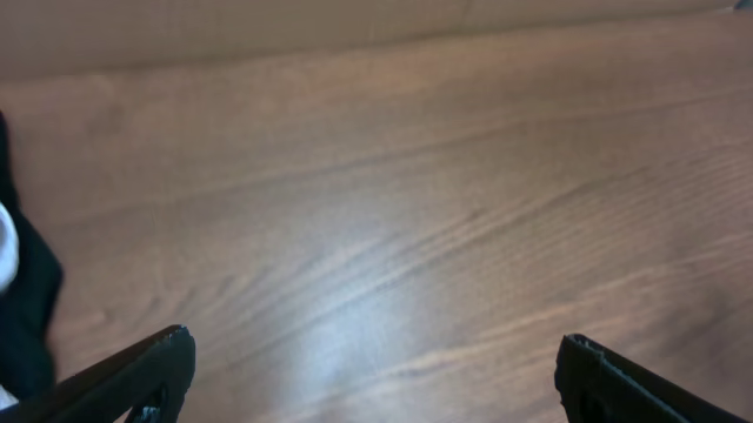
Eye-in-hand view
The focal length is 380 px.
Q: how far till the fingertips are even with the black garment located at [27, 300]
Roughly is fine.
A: 16 cm
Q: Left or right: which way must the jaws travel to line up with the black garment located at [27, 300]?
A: left
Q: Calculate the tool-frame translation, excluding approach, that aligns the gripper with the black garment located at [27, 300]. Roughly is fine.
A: 27 cm to the left, 11 cm down
